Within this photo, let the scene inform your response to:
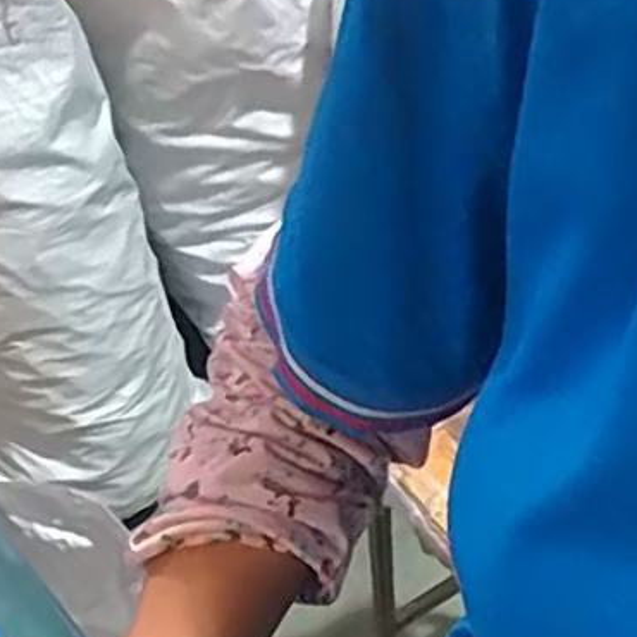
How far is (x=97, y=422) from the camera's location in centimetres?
140.2

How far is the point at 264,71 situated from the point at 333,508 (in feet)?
3.650

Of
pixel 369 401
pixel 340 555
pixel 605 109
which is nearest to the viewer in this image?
pixel 605 109

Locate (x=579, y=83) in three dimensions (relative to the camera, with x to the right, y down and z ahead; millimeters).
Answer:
(49, -42, 188)

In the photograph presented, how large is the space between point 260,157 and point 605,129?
134.5cm

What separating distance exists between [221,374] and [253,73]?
3.524 feet

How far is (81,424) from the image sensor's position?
1383 mm

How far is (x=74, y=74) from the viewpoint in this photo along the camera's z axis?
4.017 feet

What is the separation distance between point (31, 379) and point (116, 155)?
307 mm

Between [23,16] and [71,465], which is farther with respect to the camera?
[71,465]

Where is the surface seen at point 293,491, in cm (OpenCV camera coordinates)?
(-0.9, 6.3, 34.8)

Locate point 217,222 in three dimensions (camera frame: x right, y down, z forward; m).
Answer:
(-0.154, -0.141, 1.603)

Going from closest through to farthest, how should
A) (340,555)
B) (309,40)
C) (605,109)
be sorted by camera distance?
(605,109), (340,555), (309,40)

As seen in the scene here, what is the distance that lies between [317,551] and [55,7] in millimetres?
949

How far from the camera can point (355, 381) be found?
1.017 feet

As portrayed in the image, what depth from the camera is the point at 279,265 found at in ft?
1.076

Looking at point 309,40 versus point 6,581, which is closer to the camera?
point 6,581

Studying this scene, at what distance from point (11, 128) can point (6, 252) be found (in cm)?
14.3

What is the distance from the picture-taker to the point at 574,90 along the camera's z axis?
190mm

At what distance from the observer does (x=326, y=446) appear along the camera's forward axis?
35.8cm

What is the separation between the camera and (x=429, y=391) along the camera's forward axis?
1.051ft

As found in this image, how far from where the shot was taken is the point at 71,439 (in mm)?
1384
